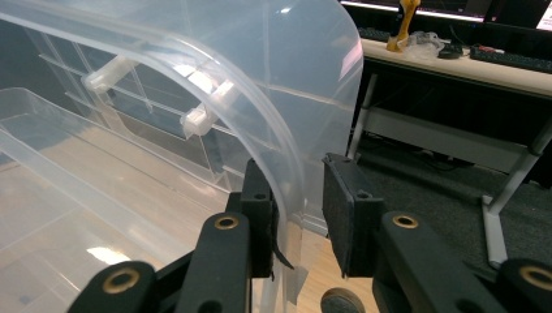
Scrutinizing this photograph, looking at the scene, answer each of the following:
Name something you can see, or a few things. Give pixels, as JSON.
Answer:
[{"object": "box lid", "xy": [261, 123]}]

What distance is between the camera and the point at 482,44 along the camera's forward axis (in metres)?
1.20

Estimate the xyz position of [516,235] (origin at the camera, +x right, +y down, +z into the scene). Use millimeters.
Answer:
(1125, 369, 1313)

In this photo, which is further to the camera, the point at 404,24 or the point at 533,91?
the point at 404,24

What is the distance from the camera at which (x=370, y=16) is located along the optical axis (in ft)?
4.48

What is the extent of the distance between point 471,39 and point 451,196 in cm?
78.9

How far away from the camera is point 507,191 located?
1.31m

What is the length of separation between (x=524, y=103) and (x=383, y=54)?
421 millimetres

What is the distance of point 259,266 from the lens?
0.08 m

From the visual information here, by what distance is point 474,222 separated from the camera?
1.36 metres

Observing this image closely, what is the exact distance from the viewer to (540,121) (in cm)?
129.0

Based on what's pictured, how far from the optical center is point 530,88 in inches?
30.37

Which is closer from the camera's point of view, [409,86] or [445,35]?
[445,35]

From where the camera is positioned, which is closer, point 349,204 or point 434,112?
point 349,204

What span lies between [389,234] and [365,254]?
0.051ft

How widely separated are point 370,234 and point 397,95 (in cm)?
167.2

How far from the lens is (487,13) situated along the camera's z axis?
44.16 inches

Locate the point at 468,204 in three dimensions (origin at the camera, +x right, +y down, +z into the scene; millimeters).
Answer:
(1010, 251, 1474)
